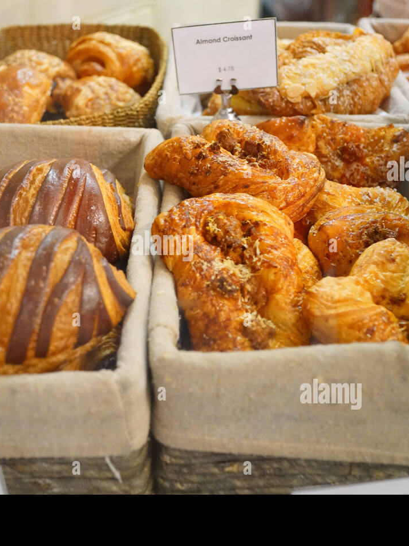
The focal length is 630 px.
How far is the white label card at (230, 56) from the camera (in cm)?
52.4
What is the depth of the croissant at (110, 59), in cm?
76.6
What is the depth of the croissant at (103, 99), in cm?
68.5
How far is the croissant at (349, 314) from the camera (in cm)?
33.2
